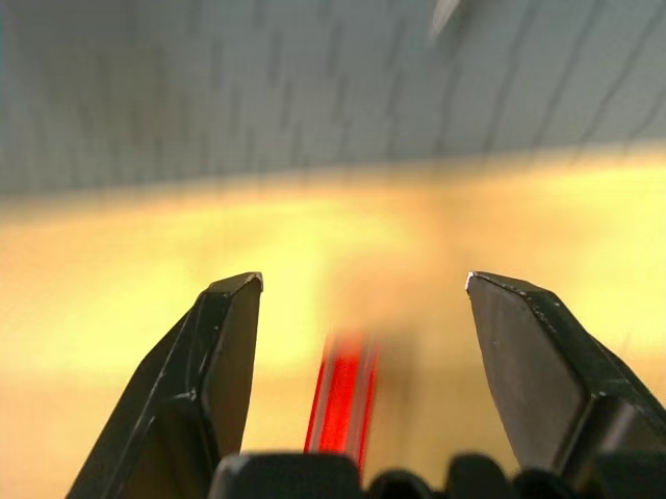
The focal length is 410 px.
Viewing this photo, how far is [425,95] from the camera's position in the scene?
19.3 cm

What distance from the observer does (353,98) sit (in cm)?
19.8

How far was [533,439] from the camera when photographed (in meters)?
0.074

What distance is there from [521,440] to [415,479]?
0.032 metres

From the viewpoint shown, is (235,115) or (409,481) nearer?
(409,481)

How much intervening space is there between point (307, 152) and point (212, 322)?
0.160 meters

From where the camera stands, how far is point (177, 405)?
61 mm

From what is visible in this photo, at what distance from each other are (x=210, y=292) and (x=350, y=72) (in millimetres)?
145

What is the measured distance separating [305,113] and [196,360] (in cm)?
16.4

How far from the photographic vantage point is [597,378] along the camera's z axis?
6.3cm

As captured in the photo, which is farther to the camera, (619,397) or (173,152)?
(173,152)

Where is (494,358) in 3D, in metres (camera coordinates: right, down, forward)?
(0.035, 0.024, 0.090)

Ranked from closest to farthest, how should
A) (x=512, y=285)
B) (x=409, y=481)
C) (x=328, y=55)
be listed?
(x=409, y=481) < (x=512, y=285) < (x=328, y=55)

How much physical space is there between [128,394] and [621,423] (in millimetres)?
76

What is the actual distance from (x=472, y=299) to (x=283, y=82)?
0.464 ft

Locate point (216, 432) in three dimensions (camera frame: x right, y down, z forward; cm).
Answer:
(-1.9, 2.9, 6.5)

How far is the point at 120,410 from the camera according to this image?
2.41 inches

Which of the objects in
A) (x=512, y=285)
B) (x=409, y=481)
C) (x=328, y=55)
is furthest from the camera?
(x=328, y=55)

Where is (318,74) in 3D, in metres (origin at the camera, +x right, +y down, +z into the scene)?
(-0.007, -0.083, 0.192)

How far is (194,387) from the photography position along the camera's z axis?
62mm

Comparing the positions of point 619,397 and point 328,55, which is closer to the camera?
point 619,397

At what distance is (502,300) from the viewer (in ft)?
0.285

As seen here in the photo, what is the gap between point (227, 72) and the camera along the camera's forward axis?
189 mm
